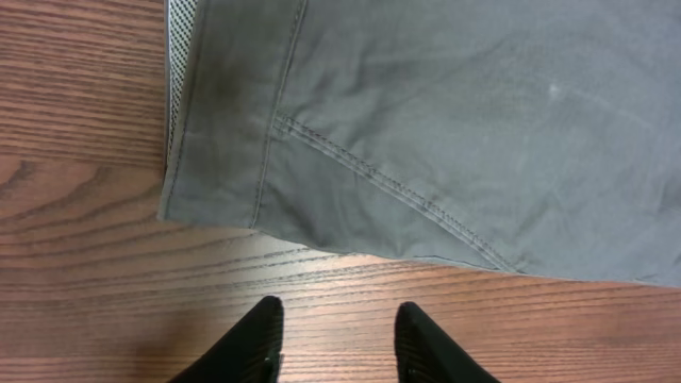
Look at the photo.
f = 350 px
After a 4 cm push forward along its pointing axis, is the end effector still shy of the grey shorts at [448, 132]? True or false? True.
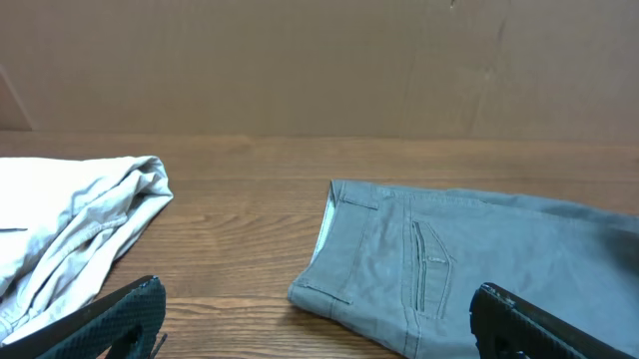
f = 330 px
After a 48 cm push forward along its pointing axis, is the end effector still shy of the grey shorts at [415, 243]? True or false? False.
